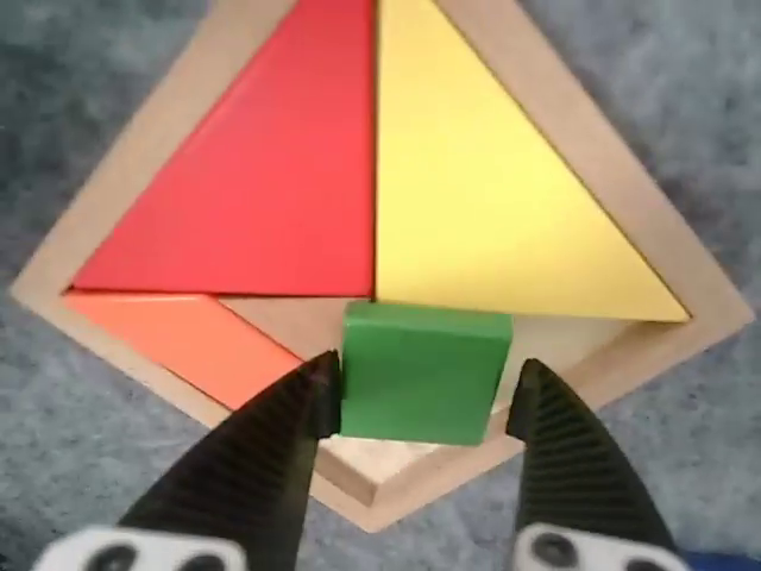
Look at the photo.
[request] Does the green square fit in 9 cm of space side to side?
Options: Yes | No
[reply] Yes
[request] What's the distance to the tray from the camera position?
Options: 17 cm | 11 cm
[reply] 11 cm
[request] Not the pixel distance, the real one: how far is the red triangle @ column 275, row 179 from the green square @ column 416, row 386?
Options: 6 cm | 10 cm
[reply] 6 cm
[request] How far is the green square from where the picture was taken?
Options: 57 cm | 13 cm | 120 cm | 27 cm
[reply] 13 cm
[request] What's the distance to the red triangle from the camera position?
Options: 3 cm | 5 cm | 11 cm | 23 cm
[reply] 11 cm
